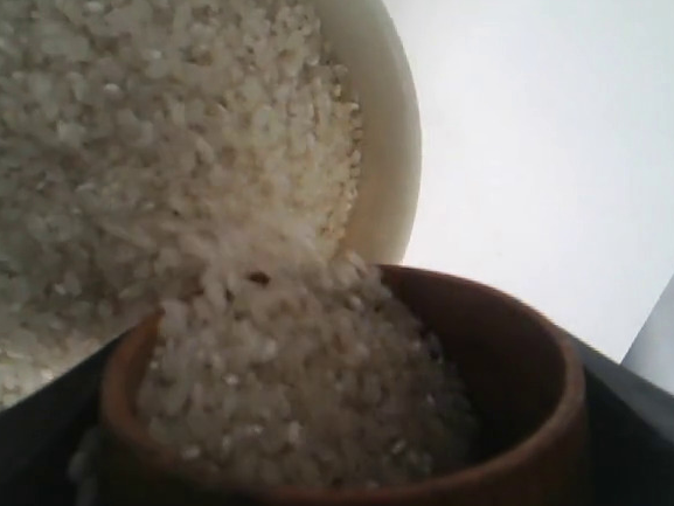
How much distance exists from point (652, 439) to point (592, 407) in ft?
0.043

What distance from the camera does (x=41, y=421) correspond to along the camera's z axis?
0.262ft

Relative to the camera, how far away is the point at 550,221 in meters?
0.333

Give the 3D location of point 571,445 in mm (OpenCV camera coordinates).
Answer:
(32, 26, 80)

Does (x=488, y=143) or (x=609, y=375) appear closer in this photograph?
(x=609, y=375)

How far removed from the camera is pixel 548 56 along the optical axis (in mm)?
286

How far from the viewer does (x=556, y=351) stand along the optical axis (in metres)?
0.099

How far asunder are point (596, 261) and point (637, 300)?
0.087 m

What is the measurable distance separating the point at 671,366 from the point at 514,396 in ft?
1.786

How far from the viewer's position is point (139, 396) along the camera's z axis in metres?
0.096

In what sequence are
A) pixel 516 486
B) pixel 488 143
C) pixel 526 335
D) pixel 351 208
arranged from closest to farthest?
pixel 516 486 < pixel 526 335 < pixel 351 208 < pixel 488 143

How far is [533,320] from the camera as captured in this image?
0.107 meters

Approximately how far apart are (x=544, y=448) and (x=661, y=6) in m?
0.356

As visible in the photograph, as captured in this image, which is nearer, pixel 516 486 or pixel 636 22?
pixel 516 486

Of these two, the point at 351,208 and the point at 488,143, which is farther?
the point at 488,143

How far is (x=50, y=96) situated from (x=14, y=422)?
7.6cm

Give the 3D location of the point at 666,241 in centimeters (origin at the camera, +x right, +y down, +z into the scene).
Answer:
(25.0, -0.9, 44.4)

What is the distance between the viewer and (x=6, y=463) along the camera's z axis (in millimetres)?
71

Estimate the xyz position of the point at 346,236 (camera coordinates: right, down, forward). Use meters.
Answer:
(0.003, -0.005, 0.184)

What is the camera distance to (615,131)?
0.349 metres

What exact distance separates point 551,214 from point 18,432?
1.006 feet

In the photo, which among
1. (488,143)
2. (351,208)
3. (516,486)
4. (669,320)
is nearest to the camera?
(516,486)

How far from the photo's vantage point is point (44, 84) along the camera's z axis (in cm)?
12.5
